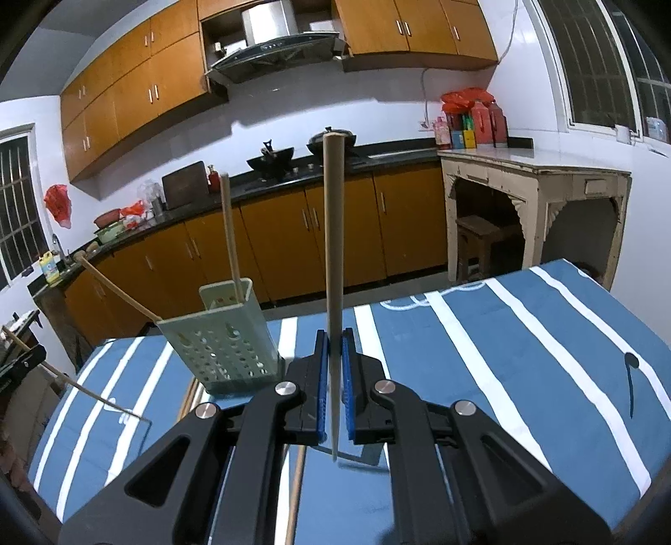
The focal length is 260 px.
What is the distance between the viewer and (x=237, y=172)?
1.751 metres

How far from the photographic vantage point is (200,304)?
1614 millimetres

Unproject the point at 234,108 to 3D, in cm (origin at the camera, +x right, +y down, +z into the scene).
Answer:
(-74.8, -121.1, 153.4)

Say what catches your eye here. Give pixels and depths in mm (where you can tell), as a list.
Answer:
- green holder (227, 344): 281 mm
- thin stick (84, 390)
- long tapered chopstick (334, 235): 94 mm
- cloth (524, 336): 299 mm

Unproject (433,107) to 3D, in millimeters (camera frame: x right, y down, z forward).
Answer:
(754, -1266, 1589)

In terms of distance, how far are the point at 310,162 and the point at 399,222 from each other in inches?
32.45

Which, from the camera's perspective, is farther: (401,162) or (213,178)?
(213,178)

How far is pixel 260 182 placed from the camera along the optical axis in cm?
153.7

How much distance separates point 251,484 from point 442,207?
1552 mm

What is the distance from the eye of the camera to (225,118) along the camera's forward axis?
61.48 inches

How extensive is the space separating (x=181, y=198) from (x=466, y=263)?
6.746ft

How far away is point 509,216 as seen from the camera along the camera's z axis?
1.118 meters

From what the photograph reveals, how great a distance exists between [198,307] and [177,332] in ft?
5.145

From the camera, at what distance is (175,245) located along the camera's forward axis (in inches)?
54.98

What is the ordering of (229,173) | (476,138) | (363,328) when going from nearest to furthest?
1. (363,328)
2. (476,138)
3. (229,173)

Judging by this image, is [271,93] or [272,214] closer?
[272,214]

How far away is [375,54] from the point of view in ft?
3.778

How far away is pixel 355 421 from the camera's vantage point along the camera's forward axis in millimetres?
68
